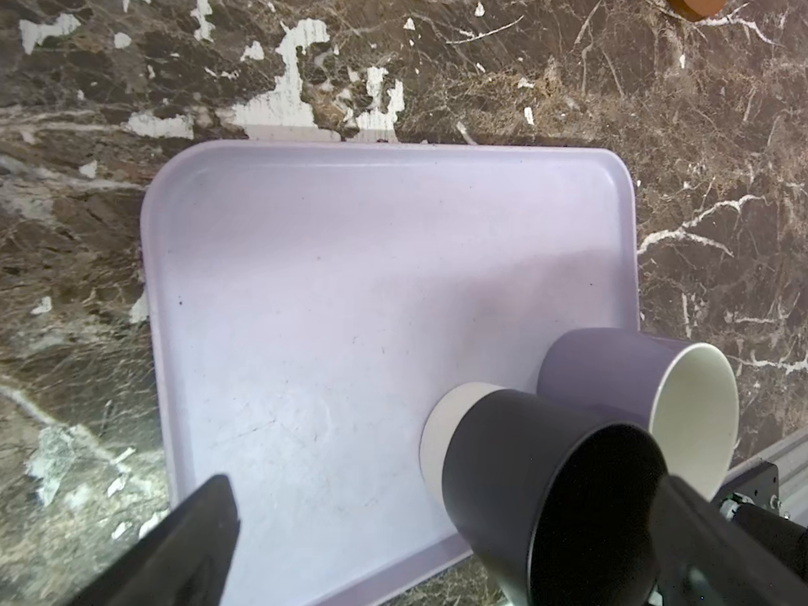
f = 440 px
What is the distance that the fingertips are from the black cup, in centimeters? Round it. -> 9 cm
